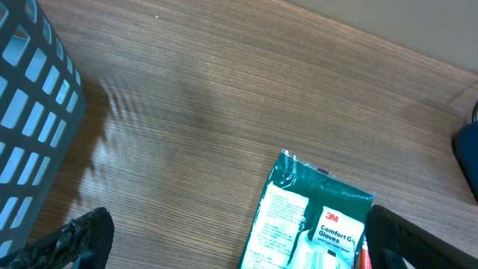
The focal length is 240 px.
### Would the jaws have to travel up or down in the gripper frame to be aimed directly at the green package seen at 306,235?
You'd move down.

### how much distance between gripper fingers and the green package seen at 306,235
Estimated at 0.218 m.

